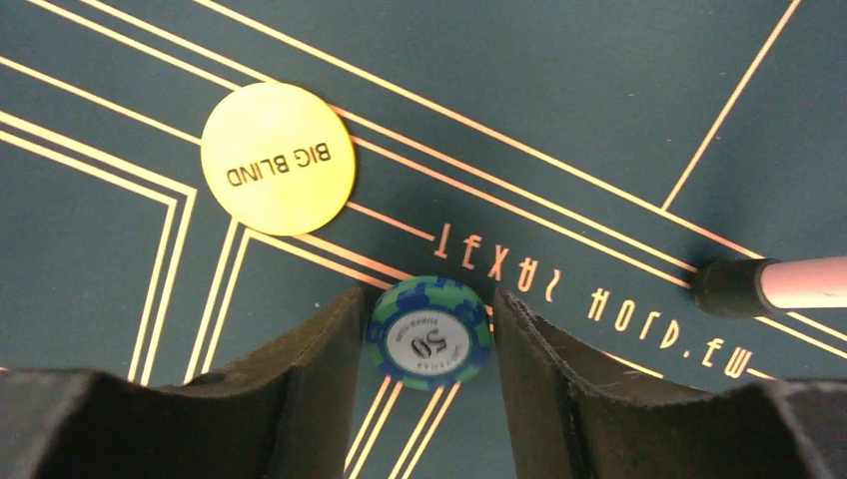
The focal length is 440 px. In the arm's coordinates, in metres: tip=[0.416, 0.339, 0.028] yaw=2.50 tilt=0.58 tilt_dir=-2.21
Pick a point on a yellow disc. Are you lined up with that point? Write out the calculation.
Yellow disc: pixel (278, 157)
Where the gripper would land: (426, 322)
Gap right in the picture: about -0.046 m
Gap up in the picture: about 0.055 m
Picture right, in the arm's axes = (cos(yaw), sin(yaw)) = (cos(2.50), sin(2.50)) = (-0.801, 0.598)
Picture up, in the arm's axes = (-sin(yaw), cos(yaw)) = (-0.598, -0.801)
Move = gap right * picture right + gap up * picture up = -0.046 * (-0.801, 0.598) + 0.055 * (-0.598, -0.801) = (0.004, -0.072) m
Goal = tip + move = (0.416, 0.339) + (0.004, -0.072) = (0.420, 0.267) m
Length of the move = sqrt(0.004^2 + (-0.072)^2) = 0.072 m
Lined up (within 0.02 m)? 0.072 >= 0.02, so no
